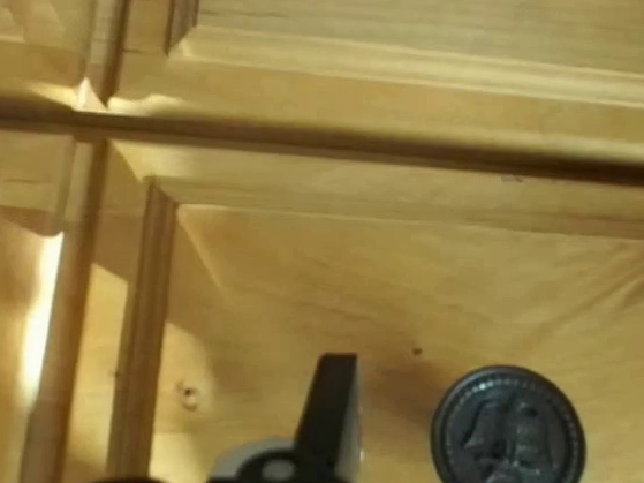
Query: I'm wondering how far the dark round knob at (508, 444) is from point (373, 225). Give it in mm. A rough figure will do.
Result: 62 mm
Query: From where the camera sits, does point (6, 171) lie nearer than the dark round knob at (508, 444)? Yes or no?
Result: No
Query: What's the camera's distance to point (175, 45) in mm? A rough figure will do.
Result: 215 mm
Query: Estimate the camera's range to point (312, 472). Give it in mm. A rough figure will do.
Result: 115 mm
